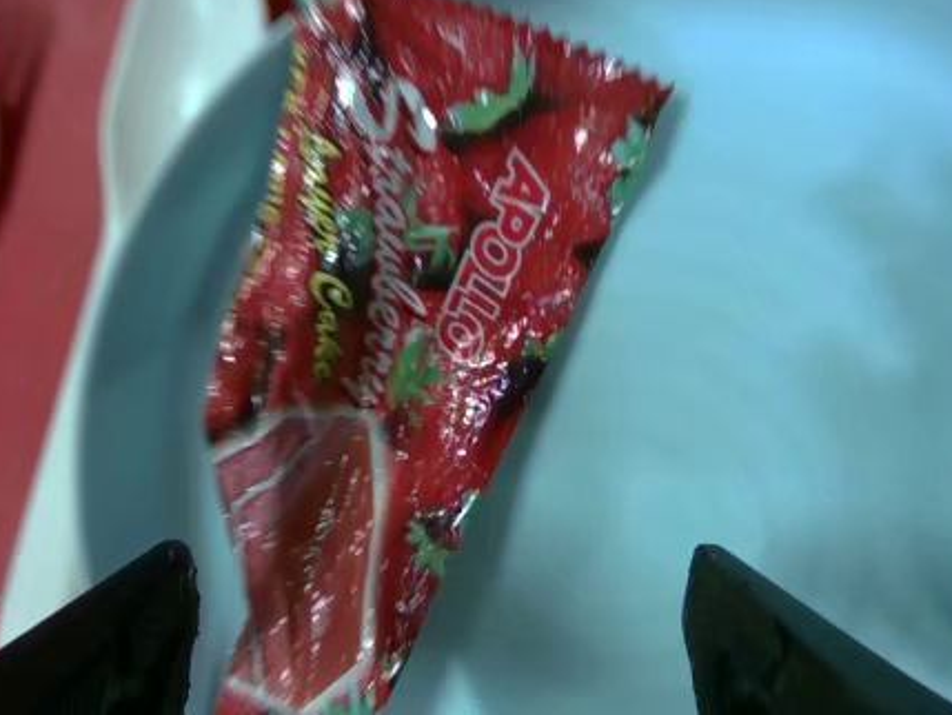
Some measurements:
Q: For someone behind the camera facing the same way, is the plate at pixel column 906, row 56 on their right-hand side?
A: yes
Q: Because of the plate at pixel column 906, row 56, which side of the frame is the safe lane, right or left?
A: left
